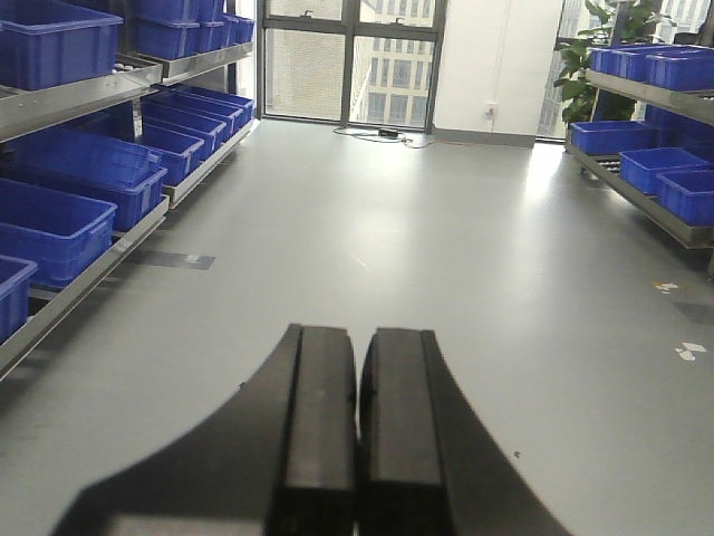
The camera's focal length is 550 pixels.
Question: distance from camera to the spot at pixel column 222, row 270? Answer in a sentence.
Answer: The camera is 216 cm from the spot at pixel column 222, row 270.

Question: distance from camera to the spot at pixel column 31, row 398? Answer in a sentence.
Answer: The camera is 142 cm from the spot at pixel column 31, row 398.

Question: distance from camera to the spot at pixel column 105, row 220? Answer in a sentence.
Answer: The camera is 172 cm from the spot at pixel column 105, row 220.

